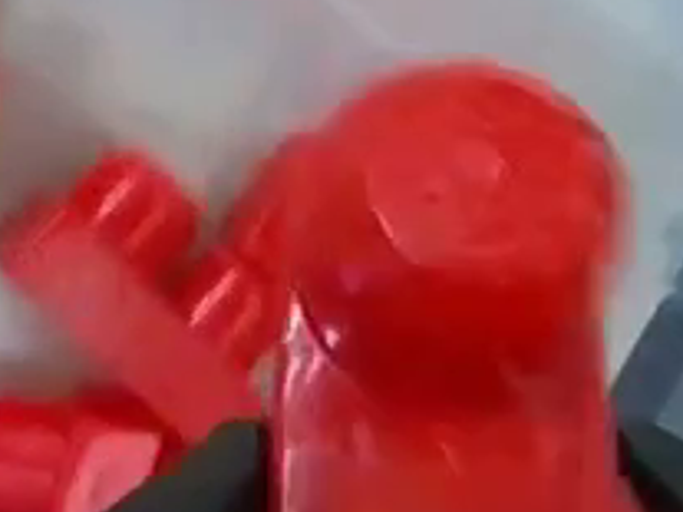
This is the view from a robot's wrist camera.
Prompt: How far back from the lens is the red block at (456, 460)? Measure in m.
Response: 0.08 meters from the camera.

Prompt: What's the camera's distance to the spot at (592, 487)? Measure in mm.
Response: That's 82 millimeters.

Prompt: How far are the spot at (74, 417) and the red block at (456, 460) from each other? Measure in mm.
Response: Best guess: 168 millimeters.

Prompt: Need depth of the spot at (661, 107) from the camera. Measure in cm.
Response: Its depth is about 31 centimeters.

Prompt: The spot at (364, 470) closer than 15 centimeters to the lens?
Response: yep

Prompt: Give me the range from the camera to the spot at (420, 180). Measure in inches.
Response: Somewhere near 3 inches.

